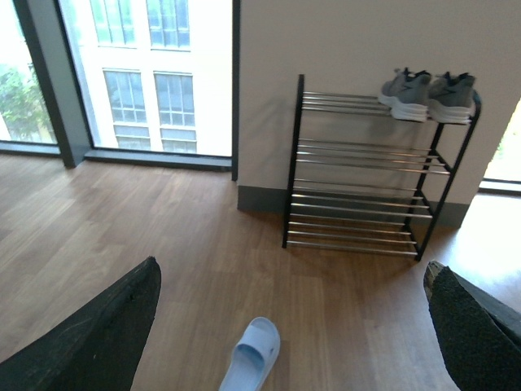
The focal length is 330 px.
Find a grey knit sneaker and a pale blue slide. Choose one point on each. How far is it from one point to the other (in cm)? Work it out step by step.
Grey knit sneaker: pixel (404, 94), depth ≈ 75.7 cm
Pale blue slide: pixel (256, 353), depth ≈ 69.0 cm
Difference across the image ≈ 67.3 cm
Depth difference = 75.7 − 69.0 = 6.7 cm
Distance = √(difference across the image² + depth difference²) = √(67.3² + 6.7²) = 67.6 cm
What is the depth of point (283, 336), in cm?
74.0
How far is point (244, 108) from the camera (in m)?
1.02
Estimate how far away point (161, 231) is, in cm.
107.7
